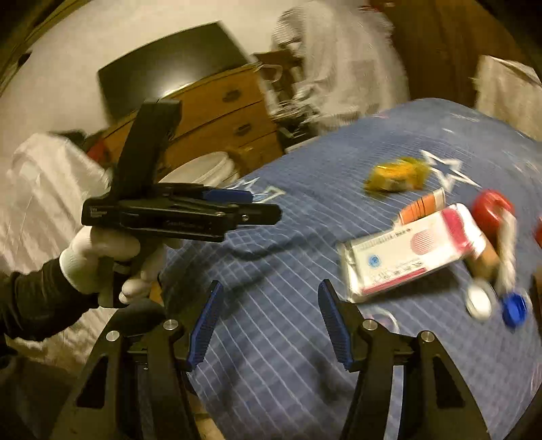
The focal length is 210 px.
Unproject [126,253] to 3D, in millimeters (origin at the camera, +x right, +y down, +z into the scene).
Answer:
(-115, 16, 138)

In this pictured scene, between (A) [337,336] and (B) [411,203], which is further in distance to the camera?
(B) [411,203]

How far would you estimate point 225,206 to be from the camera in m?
0.155

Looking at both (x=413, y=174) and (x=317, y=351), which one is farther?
(x=413, y=174)

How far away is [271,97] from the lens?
1140mm

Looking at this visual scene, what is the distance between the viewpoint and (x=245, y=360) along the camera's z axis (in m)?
0.169

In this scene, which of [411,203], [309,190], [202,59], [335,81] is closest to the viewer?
[411,203]

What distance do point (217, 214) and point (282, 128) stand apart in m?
1.055

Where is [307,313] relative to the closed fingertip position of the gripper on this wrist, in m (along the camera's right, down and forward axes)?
(0.032, 0.039, 0.055)

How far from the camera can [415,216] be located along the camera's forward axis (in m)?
0.177

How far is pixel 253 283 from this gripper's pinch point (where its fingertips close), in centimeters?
9.8

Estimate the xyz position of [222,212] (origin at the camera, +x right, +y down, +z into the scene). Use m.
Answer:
(-0.035, -0.015, 0.151)

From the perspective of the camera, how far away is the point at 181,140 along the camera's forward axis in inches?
31.09

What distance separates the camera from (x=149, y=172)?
5.36 inches

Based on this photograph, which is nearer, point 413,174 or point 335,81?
point 413,174

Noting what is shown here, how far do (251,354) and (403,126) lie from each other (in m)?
0.641

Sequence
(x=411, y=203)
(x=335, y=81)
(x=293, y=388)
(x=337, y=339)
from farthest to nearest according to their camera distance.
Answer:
1. (x=335, y=81)
2. (x=411, y=203)
3. (x=293, y=388)
4. (x=337, y=339)

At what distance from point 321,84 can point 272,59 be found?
15.42 inches

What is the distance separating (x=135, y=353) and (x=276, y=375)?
0.132 m

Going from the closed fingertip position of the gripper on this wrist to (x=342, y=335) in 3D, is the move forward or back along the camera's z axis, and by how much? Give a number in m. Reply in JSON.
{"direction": "back", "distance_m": 0.054}

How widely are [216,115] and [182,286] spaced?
2.719ft

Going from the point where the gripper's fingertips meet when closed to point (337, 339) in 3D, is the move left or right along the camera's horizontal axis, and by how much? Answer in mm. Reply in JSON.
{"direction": "right", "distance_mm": 28}

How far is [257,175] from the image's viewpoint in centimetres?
42.8

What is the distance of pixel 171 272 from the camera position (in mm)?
268

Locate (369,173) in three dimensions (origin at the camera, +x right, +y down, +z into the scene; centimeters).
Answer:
(16.8, -10.1, 32.4)

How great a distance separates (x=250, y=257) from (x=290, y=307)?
82 mm

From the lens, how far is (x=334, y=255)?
219 mm
